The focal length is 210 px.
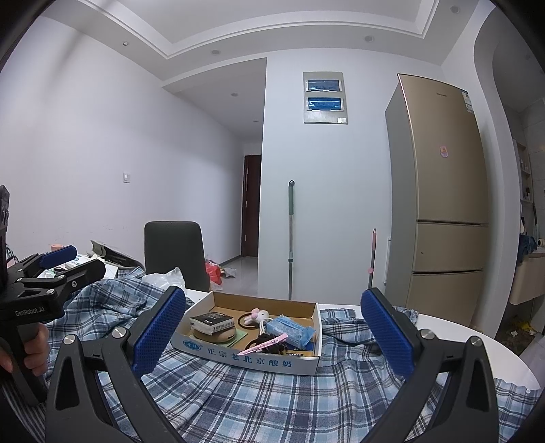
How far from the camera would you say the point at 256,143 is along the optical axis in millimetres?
4253

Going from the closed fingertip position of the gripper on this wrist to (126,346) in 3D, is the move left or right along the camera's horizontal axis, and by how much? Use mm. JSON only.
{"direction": "left", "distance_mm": 59}

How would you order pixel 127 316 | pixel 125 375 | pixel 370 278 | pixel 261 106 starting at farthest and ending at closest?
pixel 261 106 → pixel 370 278 → pixel 127 316 → pixel 125 375

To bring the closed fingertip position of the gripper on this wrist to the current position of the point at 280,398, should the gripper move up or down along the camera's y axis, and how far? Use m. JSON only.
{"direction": "down", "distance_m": 0.180}

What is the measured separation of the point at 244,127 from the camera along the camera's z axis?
11.283ft

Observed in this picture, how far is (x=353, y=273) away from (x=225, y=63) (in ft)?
7.20

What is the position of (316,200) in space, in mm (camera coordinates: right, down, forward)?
(313, -184, 1417)

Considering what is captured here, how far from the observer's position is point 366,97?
4.150 feet

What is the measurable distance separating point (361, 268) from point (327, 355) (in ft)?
3.89

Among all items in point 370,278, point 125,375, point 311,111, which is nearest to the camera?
point 125,375

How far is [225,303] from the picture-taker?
44.8 centimetres

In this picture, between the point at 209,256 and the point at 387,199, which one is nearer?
the point at 387,199

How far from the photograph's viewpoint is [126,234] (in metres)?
1.65

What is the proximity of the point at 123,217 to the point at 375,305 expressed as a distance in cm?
209.1

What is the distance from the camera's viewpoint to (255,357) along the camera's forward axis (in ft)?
0.82

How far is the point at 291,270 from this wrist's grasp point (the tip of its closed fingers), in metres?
1.35

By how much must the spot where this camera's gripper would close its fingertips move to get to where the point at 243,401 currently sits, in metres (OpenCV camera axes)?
(-0.036, 0.178, 0.062)

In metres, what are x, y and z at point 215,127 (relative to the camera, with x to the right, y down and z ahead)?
(-0.928, -1.669, 3.122)

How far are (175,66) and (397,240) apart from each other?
255.2 centimetres

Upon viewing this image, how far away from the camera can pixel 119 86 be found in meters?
1.22

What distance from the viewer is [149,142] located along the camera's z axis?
1.81 metres

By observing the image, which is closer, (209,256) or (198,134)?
(198,134)

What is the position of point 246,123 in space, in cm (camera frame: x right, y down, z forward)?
(-42.1, -177.0, 324.3)

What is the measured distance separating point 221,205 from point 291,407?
351.4cm

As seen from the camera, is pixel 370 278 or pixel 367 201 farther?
pixel 367 201

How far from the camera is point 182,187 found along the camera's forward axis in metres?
2.47

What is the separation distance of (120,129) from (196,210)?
161.5 cm
